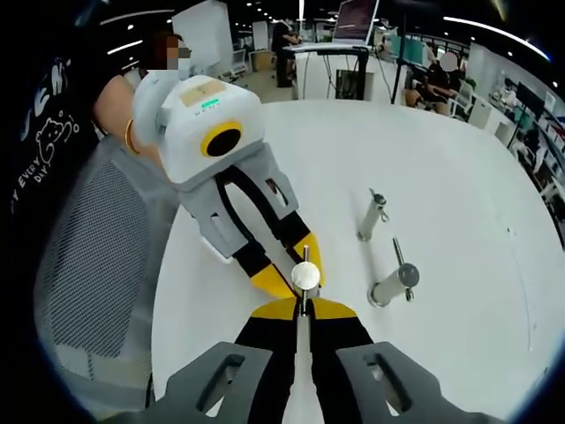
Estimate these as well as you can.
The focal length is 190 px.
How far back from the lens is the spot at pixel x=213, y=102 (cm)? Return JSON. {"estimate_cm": 7.6}
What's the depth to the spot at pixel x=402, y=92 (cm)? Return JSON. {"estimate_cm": 147.9}
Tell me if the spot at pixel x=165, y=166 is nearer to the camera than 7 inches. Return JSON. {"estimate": true}
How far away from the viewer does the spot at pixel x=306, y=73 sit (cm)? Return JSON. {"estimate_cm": 149.9}
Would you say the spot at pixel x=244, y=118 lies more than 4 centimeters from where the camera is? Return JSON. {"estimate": true}
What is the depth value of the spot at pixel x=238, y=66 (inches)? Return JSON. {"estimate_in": 110.9}
